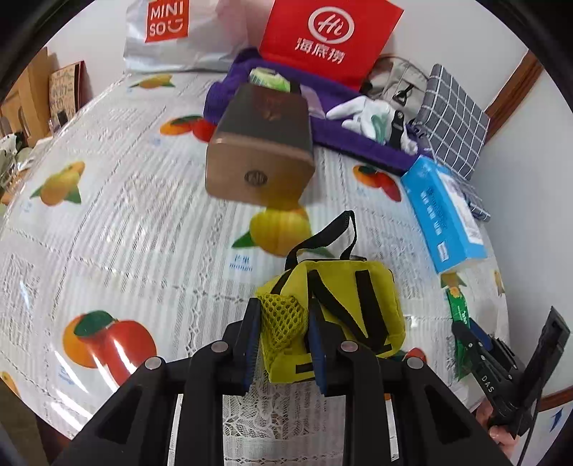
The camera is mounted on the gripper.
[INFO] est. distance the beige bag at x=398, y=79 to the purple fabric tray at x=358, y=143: 29.6 cm
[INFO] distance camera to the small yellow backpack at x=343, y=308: 13.0 cm
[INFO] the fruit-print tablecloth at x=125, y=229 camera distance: 14.4 cm
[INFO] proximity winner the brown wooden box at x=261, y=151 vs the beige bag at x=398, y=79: The brown wooden box
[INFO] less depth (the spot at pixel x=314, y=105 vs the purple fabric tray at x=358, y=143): The purple fabric tray at x=358, y=143
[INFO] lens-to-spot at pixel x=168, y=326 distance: 12.7 cm
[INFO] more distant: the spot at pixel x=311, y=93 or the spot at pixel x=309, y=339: The spot at pixel x=311, y=93
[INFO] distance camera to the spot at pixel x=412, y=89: 32.9 cm
